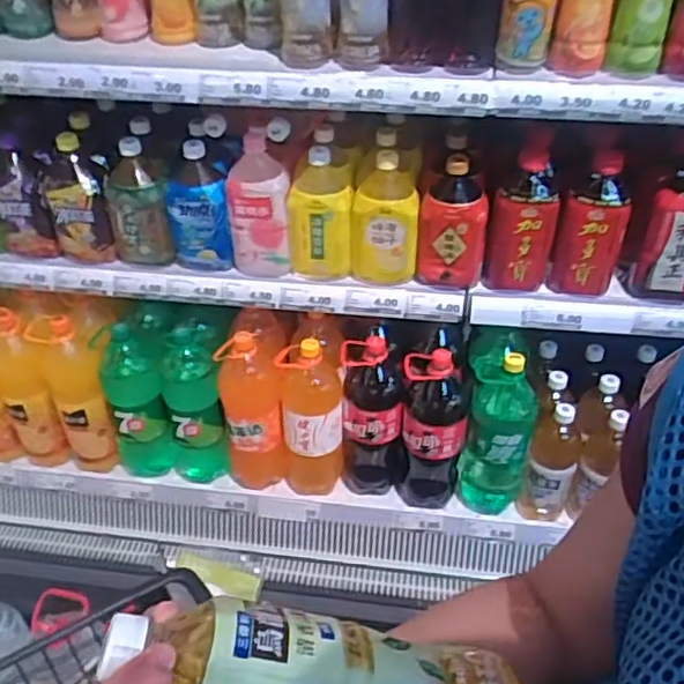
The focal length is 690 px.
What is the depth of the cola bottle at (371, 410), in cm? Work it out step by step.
Endpoints: (377, 328), (380, 495)
True size ≈ 29.0 cm
Apparent size = √((380 - 377)² + (495 - 328)²) = 167 px
Distance from the camera = focal length · true size / apparent size = 690 · 29.0 / 167 = 119.8 cm
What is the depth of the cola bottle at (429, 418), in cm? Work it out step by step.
Endpoints: (439, 347), (431, 508)
True size ≈ 27.2 cm
Apparent size = √((439 - 431)² + (508 - 347)²) = 161 px
Distance from the camera = focal length · true size / apparent size = 690 · 27.2 / 161 = 116.6 cm
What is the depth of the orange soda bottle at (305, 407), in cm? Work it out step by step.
Endpoints: (305, 338), (319, 495)
True size ≈ 27.7 cm
Apparent size = √((319 - 305)² + (495 - 338)²) = 158 px
Distance from the camera = focal length · true size / apparent size = 690 · 27.7 / 158 = 121.0 cm
